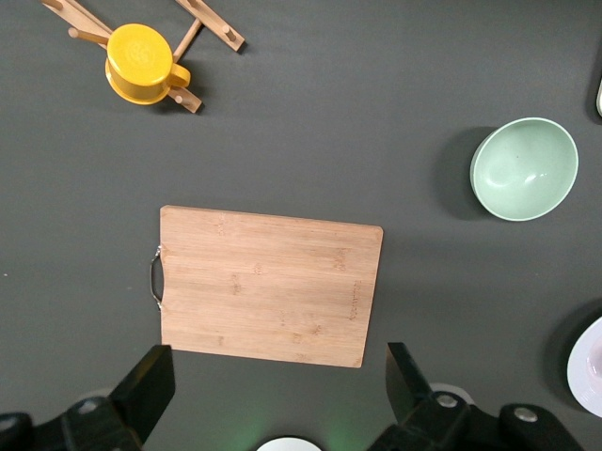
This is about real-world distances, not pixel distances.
Q: distance between point (309, 18) and point (403, 214)?
=> 30.2 centimeters
Depth to point (424, 79), please.
=> 49.9 centimeters
Along the viewing direction, how far away is point (403, 214)?
=> 54.7 centimeters
